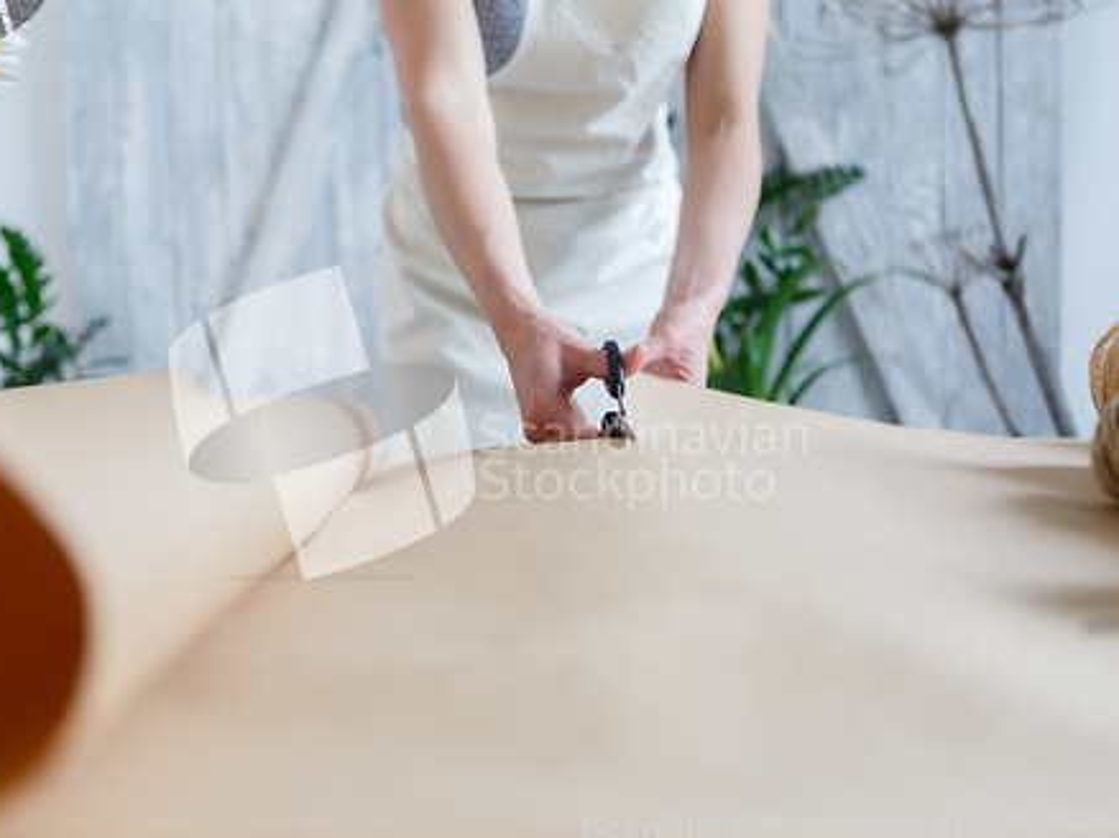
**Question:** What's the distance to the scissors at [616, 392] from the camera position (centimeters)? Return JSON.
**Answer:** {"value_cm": 97.0}

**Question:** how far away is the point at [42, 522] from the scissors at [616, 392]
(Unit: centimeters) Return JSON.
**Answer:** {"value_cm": 54.8}

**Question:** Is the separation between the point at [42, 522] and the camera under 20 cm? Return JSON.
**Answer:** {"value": false}

